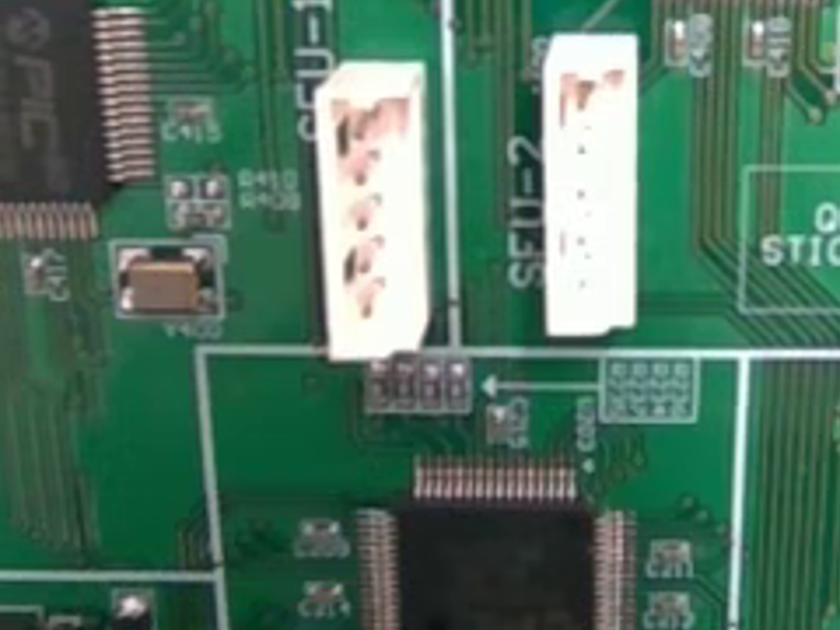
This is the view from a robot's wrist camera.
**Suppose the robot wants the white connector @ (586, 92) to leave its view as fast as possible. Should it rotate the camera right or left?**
left

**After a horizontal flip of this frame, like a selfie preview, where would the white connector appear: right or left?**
left

